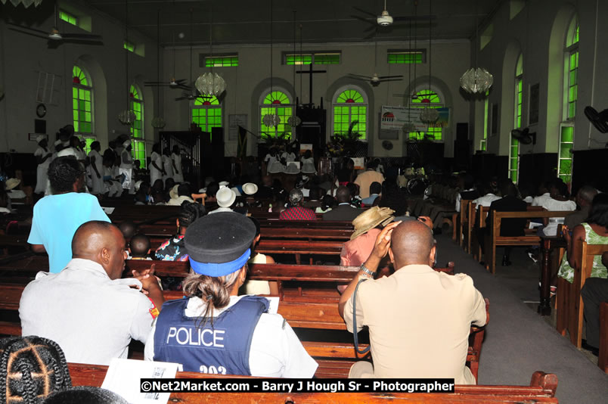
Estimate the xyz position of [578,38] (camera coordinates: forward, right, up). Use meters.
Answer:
(9.41, 5.48, 3.26)

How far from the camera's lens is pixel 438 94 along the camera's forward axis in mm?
18422

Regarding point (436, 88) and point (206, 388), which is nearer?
point (206, 388)

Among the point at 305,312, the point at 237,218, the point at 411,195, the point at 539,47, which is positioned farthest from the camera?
the point at 411,195

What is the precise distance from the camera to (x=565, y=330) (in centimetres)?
388

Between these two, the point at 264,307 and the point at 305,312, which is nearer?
the point at 264,307

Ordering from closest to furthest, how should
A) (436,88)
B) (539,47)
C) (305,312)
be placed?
(305,312), (539,47), (436,88)

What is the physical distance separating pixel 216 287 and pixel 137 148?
56.4 feet

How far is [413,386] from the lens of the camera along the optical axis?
1505 mm

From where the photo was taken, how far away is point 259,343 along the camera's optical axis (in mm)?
1333

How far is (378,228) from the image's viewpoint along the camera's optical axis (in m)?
3.38

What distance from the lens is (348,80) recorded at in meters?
18.6

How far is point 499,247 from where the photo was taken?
7.64m

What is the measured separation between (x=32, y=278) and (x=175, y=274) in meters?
0.99

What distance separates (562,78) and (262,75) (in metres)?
11.6

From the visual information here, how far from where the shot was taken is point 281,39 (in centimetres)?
1816

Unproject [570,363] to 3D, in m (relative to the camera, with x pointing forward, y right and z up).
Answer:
(3.28, 1.86, -1.13)

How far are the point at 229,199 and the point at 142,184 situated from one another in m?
5.53

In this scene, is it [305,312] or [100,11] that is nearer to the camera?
[305,312]

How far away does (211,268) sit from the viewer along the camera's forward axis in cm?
142

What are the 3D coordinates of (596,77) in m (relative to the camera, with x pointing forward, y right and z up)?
(8.08, 5.01, 2.13)

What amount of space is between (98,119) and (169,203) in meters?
9.20

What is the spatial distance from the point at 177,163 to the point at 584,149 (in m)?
10.6
